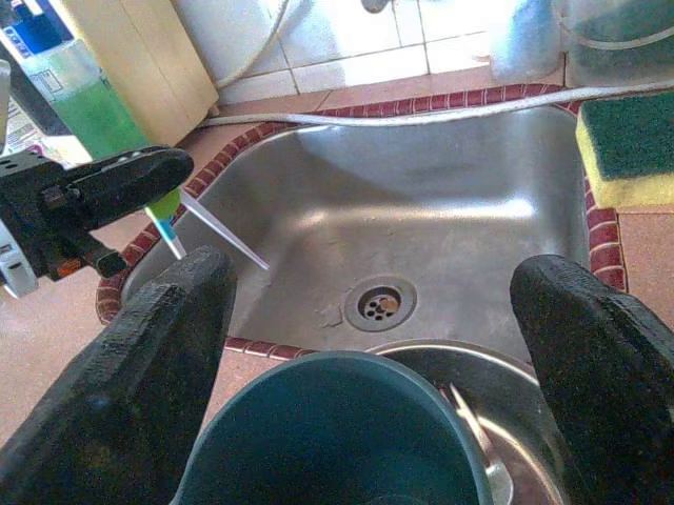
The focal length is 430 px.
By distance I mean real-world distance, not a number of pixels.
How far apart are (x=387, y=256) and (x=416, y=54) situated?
0.791 feet

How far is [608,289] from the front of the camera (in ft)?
0.253

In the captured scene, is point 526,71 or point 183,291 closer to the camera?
point 183,291

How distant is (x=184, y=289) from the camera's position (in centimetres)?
7.4

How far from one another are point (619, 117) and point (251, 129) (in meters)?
0.401

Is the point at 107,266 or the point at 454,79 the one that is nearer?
the point at 107,266

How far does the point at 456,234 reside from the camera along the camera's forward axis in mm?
506

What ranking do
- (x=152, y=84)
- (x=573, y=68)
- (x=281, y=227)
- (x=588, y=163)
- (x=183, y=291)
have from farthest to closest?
(x=281, y=227)
(x=152, y=84)
(x=573, y=68)
(x=588, y=163)
(x=183, y=291)

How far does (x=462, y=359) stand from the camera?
7.84 inches

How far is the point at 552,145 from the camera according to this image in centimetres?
39.4

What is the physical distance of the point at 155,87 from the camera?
50.3cm

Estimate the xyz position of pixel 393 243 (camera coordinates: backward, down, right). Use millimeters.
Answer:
(-533, -5, 70)

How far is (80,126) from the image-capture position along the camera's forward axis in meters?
0.409

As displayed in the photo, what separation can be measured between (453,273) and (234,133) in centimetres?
33.2

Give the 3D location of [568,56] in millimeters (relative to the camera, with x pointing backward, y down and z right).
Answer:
(-369, -167, 202)

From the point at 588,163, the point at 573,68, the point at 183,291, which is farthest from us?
the point at 573,68

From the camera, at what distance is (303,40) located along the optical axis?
535mm

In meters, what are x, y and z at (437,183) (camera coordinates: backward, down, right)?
(-0.505, -0.076, 0.119)

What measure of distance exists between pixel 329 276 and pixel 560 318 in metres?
0.457

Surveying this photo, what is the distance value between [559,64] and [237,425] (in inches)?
16.74

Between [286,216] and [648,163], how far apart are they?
1.371 ft

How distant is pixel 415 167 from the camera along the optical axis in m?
0.500
